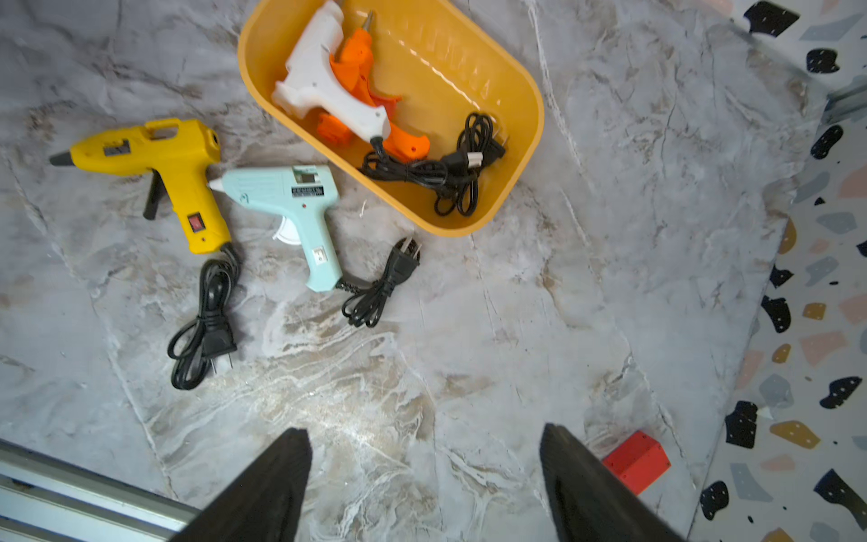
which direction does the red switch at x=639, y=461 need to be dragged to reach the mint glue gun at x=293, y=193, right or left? left
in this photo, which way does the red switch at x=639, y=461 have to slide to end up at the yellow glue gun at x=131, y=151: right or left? left
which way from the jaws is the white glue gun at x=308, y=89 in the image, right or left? left
